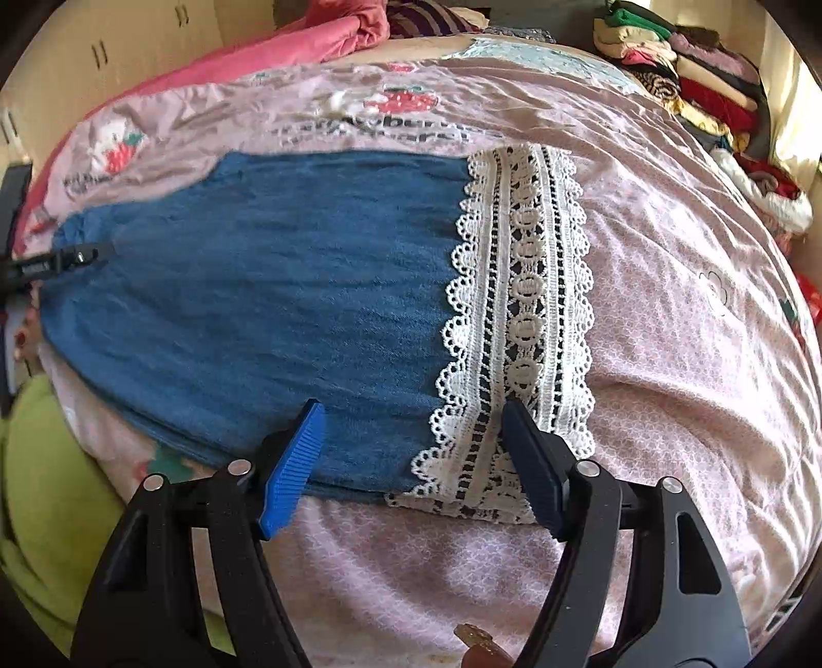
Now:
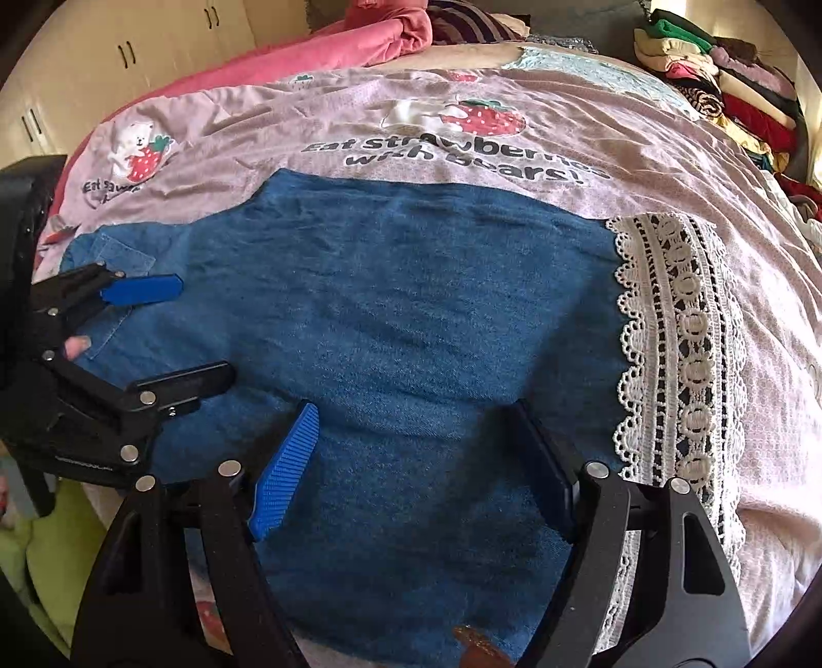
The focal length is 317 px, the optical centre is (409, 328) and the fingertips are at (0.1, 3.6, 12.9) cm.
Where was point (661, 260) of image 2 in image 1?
[508, 178]
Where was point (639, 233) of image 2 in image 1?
[495, 160]
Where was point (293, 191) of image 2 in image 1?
[239, 166]
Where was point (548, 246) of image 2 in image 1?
[405, 176]
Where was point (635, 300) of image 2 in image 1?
[477, 204]
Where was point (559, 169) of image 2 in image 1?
[450, 133]
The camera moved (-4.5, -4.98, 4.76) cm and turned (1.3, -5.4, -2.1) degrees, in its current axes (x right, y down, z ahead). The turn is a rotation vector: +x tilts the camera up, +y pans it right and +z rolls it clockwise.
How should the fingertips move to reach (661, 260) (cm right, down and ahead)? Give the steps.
Match in image 1: (508, 178)
Lens distortion: too large to triangulate
Estimated depth ≈ 11.1 cm
Right of the camera ≈ 11.8 cm
Down from the camera ≈ -3.1 cm
From the fingertips = (right, down, depth) - fingertips = (11.8, -3.1, 11.1) - (0.1, 3.6, 12.9) = (11.7, -6.7, -1.8) cm
Would closing now pinch that exact spot? no
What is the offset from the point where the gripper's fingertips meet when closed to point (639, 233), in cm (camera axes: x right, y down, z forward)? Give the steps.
Match in image 1: (495, 160)
Lens distortion: too large to triangulate
Estimated depth ≈ 12.6 cm
Right of the camera ≈ 11.8 cm
Down from the camera ≈ -4.9 cm
From the fingertips = (right, down, depth) - fingertips = (11.8, -4.9, 12.6) - (0.1, 3.6, 12.9) = (11.7, -8.5, -0.3) cm
Would closing now pinch that exact spot? no
